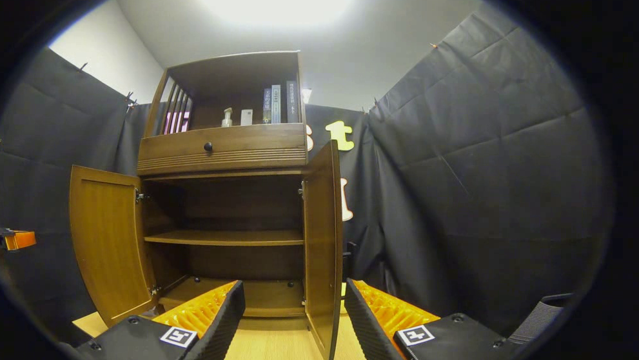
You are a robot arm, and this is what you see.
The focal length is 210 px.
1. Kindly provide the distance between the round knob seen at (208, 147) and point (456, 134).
About 92.8 cm.
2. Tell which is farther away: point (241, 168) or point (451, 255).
Point (451, 255).
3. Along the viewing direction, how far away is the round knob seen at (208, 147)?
About 51.3 cm.
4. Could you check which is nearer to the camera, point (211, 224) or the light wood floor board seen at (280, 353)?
The light wood floor board seen at (280, 353).
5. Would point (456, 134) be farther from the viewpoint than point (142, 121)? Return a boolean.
False
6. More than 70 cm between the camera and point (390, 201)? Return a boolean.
True
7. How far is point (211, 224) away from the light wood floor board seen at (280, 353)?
About 63.4 cm.
